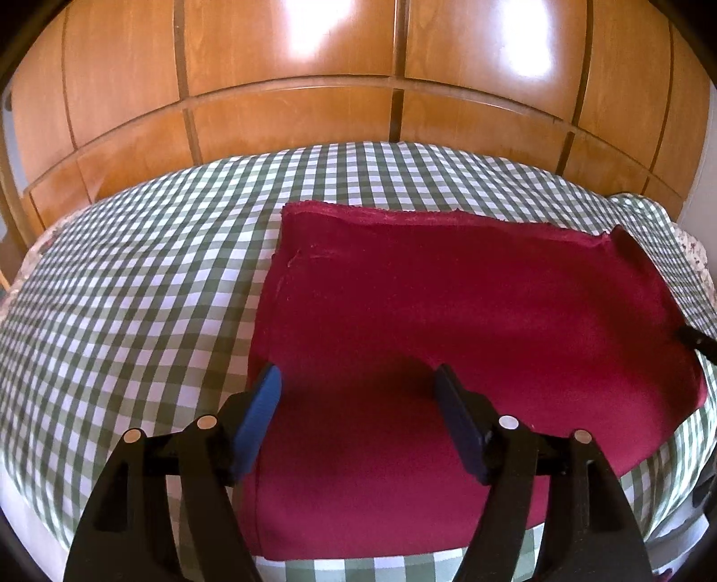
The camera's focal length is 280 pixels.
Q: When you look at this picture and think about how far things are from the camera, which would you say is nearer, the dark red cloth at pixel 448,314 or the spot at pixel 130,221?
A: dark red cloth at pixel 448,314
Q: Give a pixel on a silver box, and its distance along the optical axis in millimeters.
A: no silver box in view
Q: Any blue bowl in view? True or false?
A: false
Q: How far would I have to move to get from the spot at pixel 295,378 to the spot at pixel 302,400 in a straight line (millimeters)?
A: 12
